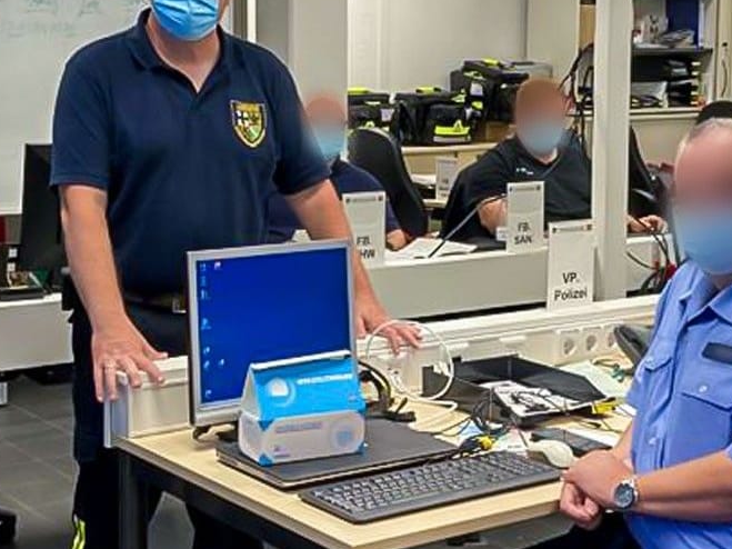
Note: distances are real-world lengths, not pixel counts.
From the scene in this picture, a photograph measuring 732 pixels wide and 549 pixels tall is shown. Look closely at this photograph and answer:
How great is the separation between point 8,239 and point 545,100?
225 cm

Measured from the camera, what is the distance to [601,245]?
5.06 meters

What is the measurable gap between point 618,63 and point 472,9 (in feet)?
12.0

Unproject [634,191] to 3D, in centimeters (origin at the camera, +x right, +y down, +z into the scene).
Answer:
(108, -33, 595)

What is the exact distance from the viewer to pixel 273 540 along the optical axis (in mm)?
2370

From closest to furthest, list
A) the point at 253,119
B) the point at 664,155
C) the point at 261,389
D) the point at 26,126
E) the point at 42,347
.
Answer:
the point at 261,389
the point at 253,119
the point at 42,347
the point at 26,126
the point at 664,155

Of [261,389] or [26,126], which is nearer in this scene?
[261,389]

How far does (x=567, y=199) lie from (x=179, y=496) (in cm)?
283

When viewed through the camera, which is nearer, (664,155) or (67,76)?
(67,76)

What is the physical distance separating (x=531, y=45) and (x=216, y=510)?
6651 mm

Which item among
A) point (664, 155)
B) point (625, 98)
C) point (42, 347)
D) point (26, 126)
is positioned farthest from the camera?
point (664, 155)

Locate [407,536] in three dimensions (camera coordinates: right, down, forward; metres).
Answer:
(0.06, 0.39, 2.22)

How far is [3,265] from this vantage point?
16.1 ft

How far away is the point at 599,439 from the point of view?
107 inches

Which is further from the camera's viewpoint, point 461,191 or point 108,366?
point 461,191

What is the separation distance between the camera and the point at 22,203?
13.6ft

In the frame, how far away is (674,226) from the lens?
236cm

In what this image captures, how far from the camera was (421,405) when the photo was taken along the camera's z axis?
2974 mm

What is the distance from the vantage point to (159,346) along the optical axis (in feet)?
9.61

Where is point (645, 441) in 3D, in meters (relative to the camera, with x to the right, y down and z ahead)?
(0.45, 0.27, 2.38)

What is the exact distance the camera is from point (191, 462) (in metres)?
2.56

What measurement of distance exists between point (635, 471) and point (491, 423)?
18.1 inches

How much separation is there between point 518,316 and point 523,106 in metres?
1.99
